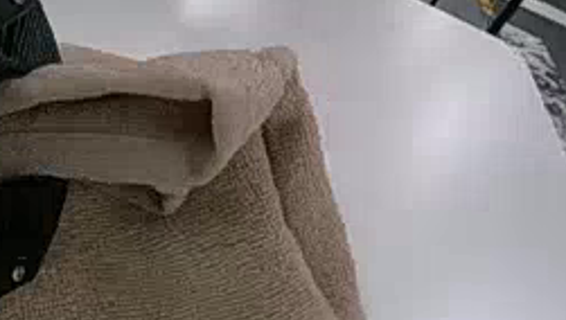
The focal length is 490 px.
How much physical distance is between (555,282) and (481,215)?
0.212ft

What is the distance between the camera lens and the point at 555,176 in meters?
0.489

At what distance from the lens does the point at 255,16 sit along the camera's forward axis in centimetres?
48.3

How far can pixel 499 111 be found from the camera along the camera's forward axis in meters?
0.550

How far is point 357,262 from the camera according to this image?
0.303 m

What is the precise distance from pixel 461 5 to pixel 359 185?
4.033 meters

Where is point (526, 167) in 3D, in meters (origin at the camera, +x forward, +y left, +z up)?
(0.478, -0.224, -0.006)

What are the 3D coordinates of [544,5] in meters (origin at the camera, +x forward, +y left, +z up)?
(5.041, -2.590, 1.549)

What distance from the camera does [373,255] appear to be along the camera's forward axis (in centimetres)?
31.3

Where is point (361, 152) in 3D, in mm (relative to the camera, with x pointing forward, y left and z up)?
(388, -60, 7)

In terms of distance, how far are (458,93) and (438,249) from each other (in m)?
0.254

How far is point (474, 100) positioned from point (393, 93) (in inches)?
4.65

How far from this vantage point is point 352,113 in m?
0.423

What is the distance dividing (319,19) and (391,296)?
342mm

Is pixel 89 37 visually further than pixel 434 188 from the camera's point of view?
No

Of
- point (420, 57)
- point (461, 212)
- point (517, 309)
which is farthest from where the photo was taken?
point (420, 57)

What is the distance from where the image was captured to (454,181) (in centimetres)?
41.1

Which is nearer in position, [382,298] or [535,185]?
[382,298]

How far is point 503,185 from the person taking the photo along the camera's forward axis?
1.440ft

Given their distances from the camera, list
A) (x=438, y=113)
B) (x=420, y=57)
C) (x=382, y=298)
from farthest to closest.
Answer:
(x=420, y=57), (x=438, y=113), (x=382, y=298)

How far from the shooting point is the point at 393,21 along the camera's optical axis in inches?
24.77

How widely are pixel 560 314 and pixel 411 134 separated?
0.171 meters

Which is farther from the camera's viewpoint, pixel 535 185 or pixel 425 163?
pixel 535 185
